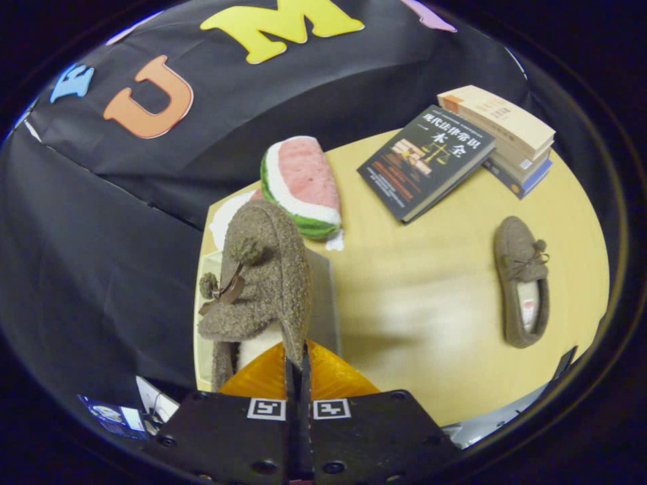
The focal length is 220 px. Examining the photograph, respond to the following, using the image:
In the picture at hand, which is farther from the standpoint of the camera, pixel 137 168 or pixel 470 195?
pixel 137 168

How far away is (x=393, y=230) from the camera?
1.310 feet

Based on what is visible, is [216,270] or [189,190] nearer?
[216,270]

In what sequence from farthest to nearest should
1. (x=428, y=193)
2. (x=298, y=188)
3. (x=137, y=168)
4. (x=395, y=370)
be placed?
1. (x=137, y=168)
2. (x=298, y=188)
3. (x=428, y=193)
4. (x=395, y=370)

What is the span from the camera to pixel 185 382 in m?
0.713

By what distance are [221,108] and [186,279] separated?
0.851 meters

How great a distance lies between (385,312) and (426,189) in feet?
0.818

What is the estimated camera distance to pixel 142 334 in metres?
0.614

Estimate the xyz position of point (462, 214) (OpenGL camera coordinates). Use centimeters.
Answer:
(26.6, 6.2, -34.8)

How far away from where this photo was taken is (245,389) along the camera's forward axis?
71mm

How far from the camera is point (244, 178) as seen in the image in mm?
719

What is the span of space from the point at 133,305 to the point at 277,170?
87.6cm

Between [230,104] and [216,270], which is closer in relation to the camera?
[216,270]

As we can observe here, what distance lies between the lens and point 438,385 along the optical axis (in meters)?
0.226

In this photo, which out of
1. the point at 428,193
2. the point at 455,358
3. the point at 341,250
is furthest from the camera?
the point at 341,250

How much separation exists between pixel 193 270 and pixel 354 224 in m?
0.851

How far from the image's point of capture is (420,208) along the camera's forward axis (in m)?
0.350

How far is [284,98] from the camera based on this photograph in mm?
471

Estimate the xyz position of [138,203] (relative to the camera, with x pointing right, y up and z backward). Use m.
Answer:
(-0.794, 0.205, -0.670)

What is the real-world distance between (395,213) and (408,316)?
204 millimetres

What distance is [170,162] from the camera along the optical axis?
581 millimetres

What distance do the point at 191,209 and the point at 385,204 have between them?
0.814 metres

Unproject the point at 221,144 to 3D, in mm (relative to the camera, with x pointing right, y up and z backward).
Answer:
(-319, 366, -575)
